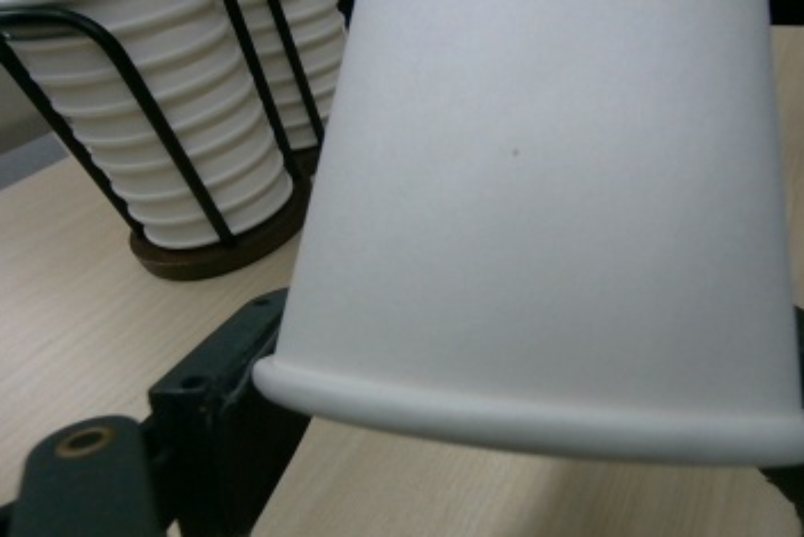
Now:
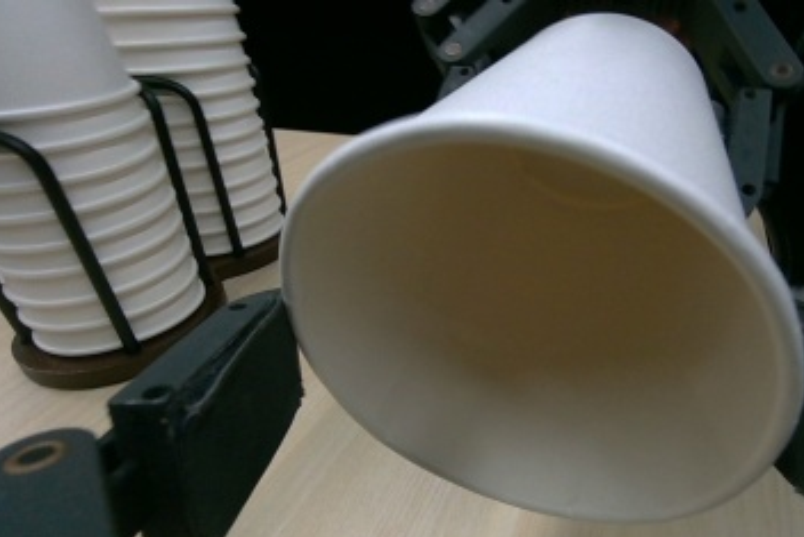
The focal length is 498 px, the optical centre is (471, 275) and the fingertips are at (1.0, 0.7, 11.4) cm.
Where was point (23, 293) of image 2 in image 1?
[127, 188]
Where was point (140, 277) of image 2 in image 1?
[228, 169]
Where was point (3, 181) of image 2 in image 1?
[85, 69]
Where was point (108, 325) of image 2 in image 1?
[204, 219]
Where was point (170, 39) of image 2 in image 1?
out of view
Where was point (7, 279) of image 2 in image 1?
[112, 175]
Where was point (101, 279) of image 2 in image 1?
[191, 173]
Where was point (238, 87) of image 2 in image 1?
out of view
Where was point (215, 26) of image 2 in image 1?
out of view
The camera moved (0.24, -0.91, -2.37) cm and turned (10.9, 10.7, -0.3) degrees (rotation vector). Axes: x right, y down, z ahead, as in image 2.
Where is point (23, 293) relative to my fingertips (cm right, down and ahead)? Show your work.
In image 1: (127, 188)
Lens distortion: small
Corrected for the turn = (127, 188) rotated by (-10.9, -10.7, 0.3) degrees = (-24, 275)
Disparity in x = -24 − 23 = -47 px
Pixels from centre = -24 − 471 = -495 px
Depth = (focal length × move right − pixels from centre × move ahead) ÷ disparity = (498 × 0.24 − (-495) × (-2.37)) ÷ (-47) = (119.52 − 1173.15) ÷ (-47) = -1053.63 ÷ (-47) = 22.4 cm
Right of the camera ≈ -20.4 cm
Down from the camera ≈ 0.8 cm
From the fingertips = (right, down, depth) − fingertips = (-20.4, 0.8, 22.4) − (1.0, 0.7, 11.4) = (-21.4, 0.1, 11.0) cm
Between the fingers? no
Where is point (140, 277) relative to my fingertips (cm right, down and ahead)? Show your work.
In image 1: (228, 169)
Lens distortion: small
Corrected for the turn = (228, 169) rotated by (-10.9, -10.7, 0.3) degrees = (108, 257)
Disparity in x = 108 − 140 = -32 px
Pixels from centre = 108 − 471 = -363 px
Depth = (focal length × move right − pixels from centre × move ahead) ÷ disparity = (498 × 0.24 − (-363) × (-2.37)) ÷ (-32) = (119.52 − 860.31) ÷ (-32) = -740.79 ÷ (-32) = 23.1 cm
Right of the camera = (x − centre x) × depth ÷ focal length = (140 − 471) × 23.1 ÷ 498 = -15.4 cm
Down from the camera = (y − centre y) × depth ÷ focal length = (277 − 275) × 23.1 ÷ 498 = 0.1 cm
From the fingertips = (right, down, depth) − fingertips = (-15.4, 0.1, 23.1) − (1.0, 0.7, 11.4) = (-16.4, -0.6, 11.7) cm
Between the fingers? no
